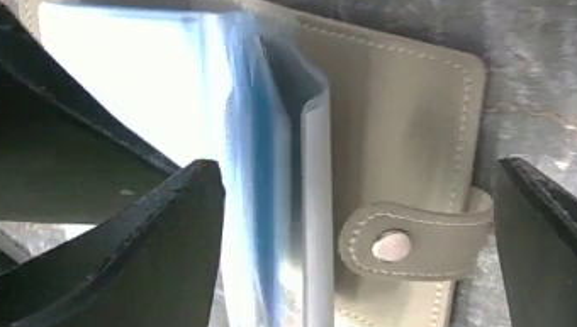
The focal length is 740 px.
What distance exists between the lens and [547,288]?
0.353 feet

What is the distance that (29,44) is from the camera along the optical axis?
5.73 inches

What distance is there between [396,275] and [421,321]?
0.187ft

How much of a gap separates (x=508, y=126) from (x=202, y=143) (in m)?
0.10

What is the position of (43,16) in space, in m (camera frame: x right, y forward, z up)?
(-0.090, 0.277, 0.055)

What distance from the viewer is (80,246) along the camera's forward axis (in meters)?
0.10

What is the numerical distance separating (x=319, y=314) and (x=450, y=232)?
57 millimetres

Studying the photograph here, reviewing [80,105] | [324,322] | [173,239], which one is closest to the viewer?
[173,239]

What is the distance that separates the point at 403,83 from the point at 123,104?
0.10 metres

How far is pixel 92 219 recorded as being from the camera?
0.618ft

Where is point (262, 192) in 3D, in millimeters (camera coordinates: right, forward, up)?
(-7, 206, -8)

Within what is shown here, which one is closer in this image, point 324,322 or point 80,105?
point 80,105

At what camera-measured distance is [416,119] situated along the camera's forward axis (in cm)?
20.8

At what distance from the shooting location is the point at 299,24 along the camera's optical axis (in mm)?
219

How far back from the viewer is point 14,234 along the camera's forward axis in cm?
37.9

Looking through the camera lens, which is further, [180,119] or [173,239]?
[180,119]

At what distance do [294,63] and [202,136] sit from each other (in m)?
0.05

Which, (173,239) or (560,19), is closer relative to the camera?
(173,239)

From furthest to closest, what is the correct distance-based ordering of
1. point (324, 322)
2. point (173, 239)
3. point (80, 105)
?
point (324, 322) → point (80, 105) → point (173, 239)

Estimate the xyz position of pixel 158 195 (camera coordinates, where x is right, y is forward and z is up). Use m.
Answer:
(-0.021, 0.124, -0.005)

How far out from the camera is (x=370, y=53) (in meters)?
0.21

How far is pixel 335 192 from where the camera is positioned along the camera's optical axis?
242mm

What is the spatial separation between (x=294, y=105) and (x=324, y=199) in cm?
3.0
